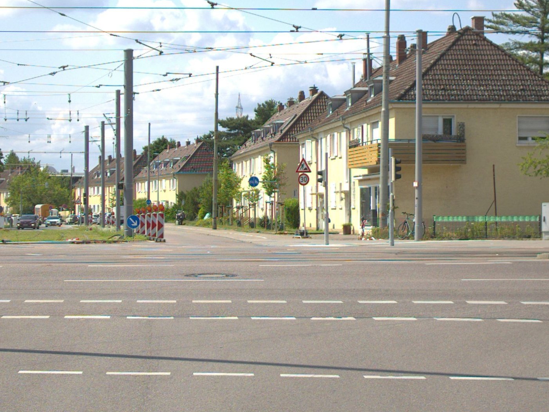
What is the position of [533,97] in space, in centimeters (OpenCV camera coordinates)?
(1230, -512, 6393)

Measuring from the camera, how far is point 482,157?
63.6 m

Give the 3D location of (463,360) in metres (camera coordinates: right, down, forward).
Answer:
(1.73, 1.41, 12.34)

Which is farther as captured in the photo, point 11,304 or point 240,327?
point 11,304

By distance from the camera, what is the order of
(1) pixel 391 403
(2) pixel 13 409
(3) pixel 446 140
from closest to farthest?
(2) pixel 13 409, (1) pixel 391 403, (3) pixel 446 140

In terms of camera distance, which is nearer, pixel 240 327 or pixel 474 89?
pixel 240 327

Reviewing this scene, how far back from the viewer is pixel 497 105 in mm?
63578

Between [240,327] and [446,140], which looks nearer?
[240,327]

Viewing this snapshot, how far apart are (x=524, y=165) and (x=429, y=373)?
53512mm

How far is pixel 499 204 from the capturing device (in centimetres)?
6366

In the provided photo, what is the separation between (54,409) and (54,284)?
34.5 ft

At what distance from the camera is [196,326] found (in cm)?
1468

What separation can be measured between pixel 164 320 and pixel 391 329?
2.55 m

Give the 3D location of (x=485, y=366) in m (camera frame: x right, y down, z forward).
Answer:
(1.87, 1.42, 11.92)

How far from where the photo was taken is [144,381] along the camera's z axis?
10.6 meters

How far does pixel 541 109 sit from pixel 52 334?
2077 inches

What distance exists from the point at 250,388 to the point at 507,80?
55.6m

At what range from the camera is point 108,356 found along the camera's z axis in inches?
475

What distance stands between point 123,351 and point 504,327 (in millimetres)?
4698

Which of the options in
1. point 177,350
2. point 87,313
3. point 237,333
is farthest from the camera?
point 87,313

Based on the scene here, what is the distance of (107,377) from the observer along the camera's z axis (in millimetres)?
10890

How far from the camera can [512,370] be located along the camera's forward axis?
1176 centimetres

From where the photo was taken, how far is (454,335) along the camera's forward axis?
14.1m
